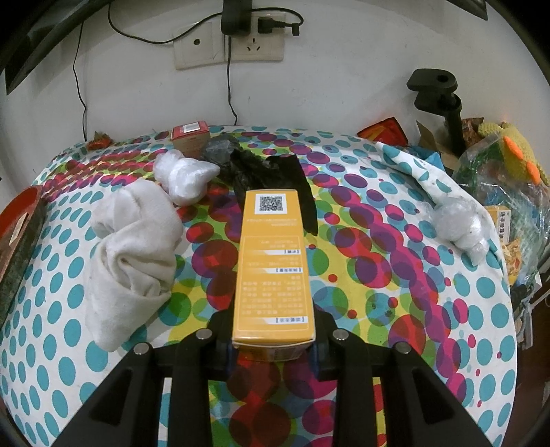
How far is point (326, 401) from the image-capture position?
3.50 inches

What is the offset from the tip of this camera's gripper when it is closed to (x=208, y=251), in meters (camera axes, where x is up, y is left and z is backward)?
(0.026, 0.049, -0.027)

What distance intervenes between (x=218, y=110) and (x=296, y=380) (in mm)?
369

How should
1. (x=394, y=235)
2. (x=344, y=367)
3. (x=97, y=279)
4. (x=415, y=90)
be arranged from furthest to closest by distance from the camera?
(x=415, y=90) > (x=394, y=235) > (x=97, y=279) > (x=344, y=367)

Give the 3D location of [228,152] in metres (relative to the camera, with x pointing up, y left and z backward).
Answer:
(0.078, 0.039, -0.180)

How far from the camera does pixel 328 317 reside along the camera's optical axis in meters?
0.089

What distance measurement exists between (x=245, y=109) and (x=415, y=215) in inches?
11.45

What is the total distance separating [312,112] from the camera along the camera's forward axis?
0.956 feet

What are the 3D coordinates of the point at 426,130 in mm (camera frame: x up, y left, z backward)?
(175, -254, -242)

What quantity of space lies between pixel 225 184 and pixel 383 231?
0.161 meters

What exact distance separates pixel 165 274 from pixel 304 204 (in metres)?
0.102

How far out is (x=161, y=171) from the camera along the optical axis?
173 mm

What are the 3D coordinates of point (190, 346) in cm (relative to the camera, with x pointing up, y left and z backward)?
(-4.1, 3.0, -6.7)

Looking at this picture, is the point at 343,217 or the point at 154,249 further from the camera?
the point at 343,217

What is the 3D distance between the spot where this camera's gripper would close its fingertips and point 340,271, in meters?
0.053

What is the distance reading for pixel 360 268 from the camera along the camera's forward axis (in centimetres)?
14.7

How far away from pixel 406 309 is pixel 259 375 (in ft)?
0.360

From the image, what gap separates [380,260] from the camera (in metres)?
0.151

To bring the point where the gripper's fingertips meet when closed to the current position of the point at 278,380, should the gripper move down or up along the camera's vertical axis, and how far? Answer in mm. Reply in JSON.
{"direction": "down", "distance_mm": 44}

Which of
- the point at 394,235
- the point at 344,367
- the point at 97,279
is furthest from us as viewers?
the point at 394,235

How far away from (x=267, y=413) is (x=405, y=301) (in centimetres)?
11.9

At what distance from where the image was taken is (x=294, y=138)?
287 millimetres

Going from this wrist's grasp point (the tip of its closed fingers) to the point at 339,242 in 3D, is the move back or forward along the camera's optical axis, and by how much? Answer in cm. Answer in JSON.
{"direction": "forward", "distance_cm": 3.4}

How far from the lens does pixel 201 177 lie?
15.9 cm

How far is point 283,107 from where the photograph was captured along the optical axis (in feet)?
0.952

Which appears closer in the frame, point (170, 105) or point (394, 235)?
point (394, 235)

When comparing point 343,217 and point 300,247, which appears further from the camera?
point 343,217
